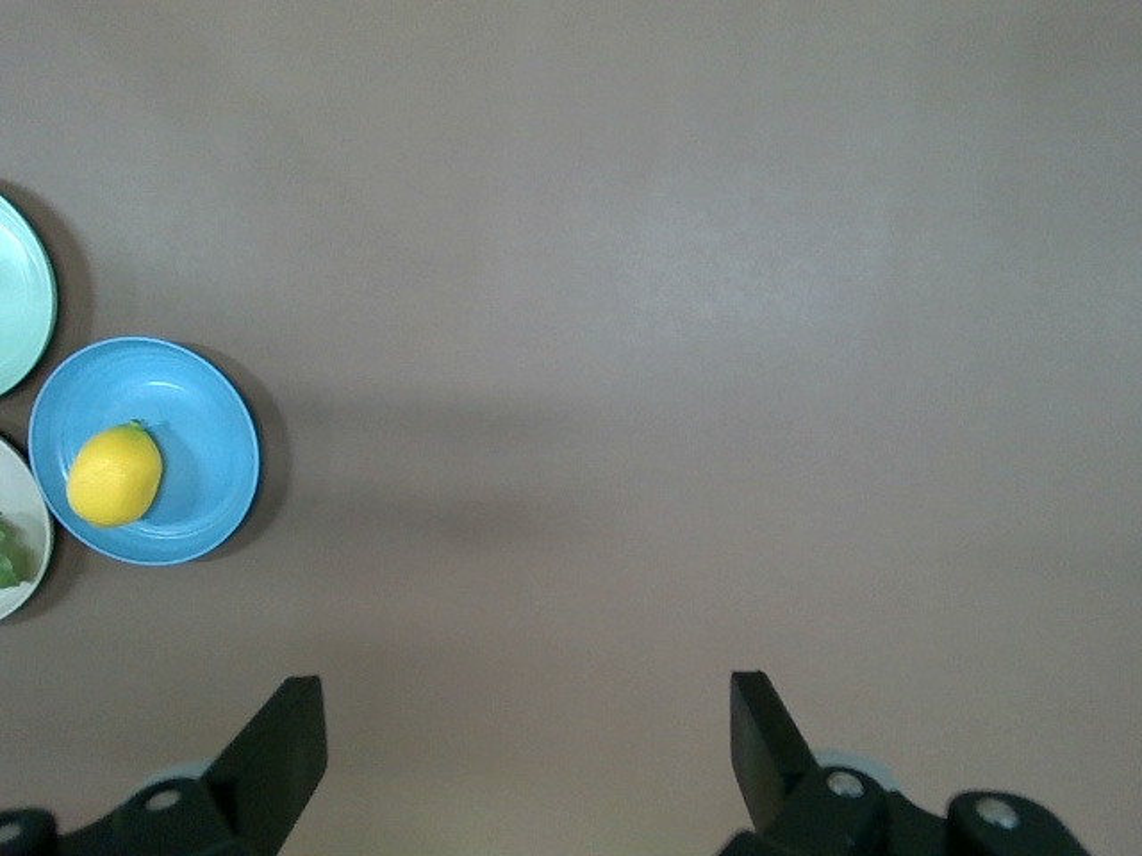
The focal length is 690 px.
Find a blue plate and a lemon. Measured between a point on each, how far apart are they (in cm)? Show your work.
Blue plate: pixel (116, 382), depth ~ 58.7 cm
Lemon: pixel (116, 471), depth ~ 54.5 cm
Gap across the image ~ 7.9 cm
Depth gap = 58.7 - 54.5 = 4.2 cm
Straight-line distance = sqrt(gap across the image**2 + depth gap**2) = sqrt(7.9**2 + 4.2**2) = 8.9 cm
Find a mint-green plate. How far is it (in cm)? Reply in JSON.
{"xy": [25, 268], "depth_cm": 56.5}
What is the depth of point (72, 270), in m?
0.58
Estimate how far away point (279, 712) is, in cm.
12.9
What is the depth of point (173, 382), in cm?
58.9
